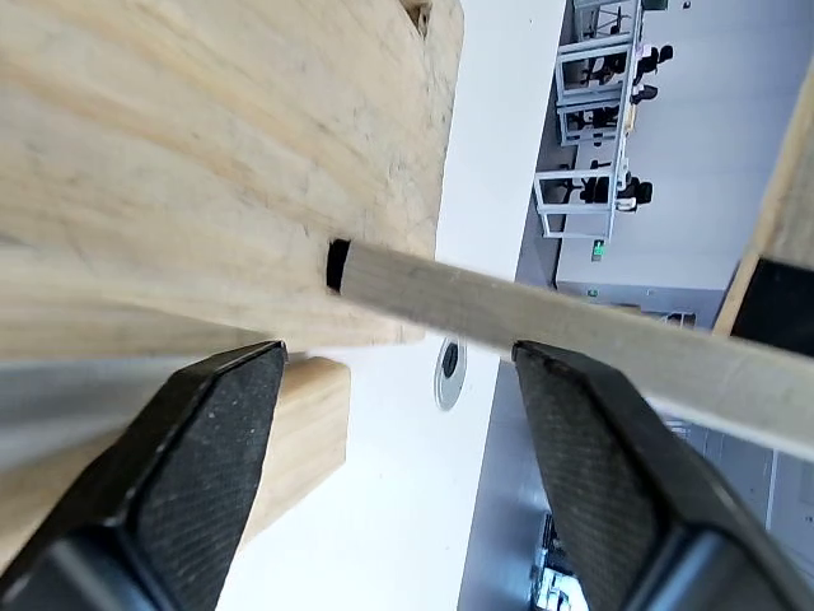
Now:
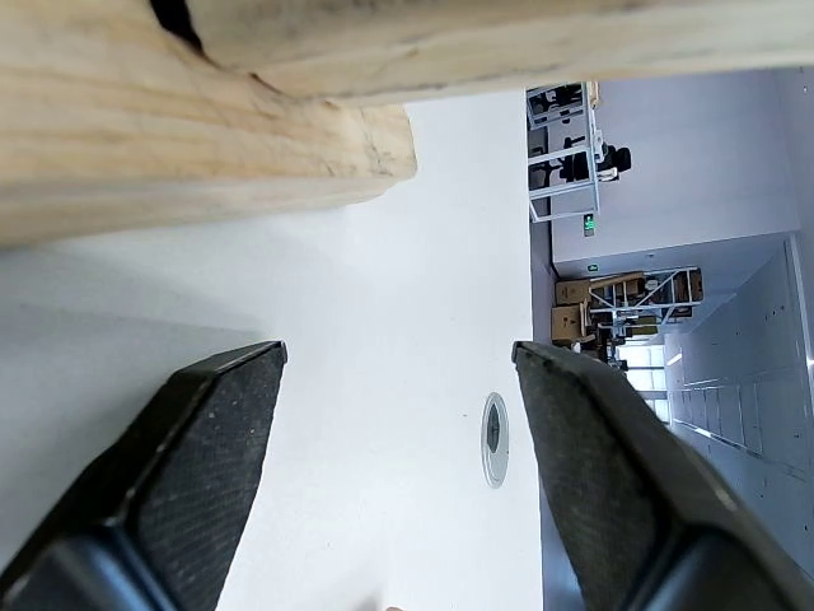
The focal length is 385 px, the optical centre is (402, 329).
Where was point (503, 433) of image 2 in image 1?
[459, 369]
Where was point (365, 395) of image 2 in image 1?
hidden
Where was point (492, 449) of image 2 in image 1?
[446, 376]
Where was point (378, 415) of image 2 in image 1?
hidden
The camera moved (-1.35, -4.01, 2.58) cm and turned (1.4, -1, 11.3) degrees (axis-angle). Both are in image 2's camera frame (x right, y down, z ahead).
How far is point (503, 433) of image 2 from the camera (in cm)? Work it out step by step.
Match in image 1: (459, 369)
Lens distortion: small
Corrected for the turn = (459, 369) rotated by (-1.4, 1, -11.3) degrees = (474, 366)
Shift in y = 366 − 433 = -67 px
Pixels from centre = 366 − 329 = 37 px
Depth = (focal length × move down − pixels from centre × move ahead) ÷ shift = (385 × (-4.01) − 37 × 2.58) ÷ (-67) = (-1543.85 − 95.46) ÷ (-67) = -1639.31 ÷ (-67) = 24.5 cm
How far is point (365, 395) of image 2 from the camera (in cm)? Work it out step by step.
Match in image 1: hidden, so can't triangulate
Depth by eye ≈ 12.6 cm
